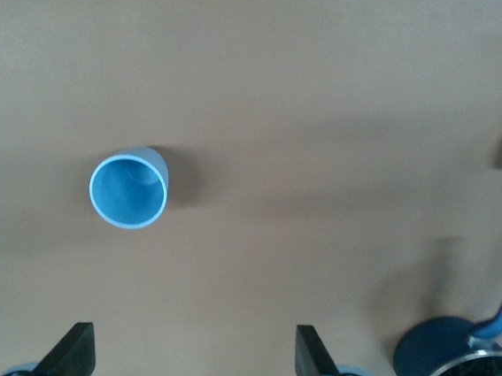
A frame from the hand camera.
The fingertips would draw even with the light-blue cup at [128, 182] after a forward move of 295 mm.
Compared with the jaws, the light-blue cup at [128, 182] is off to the left.
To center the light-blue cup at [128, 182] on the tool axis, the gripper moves 107 mm to the left and 60 mm up.
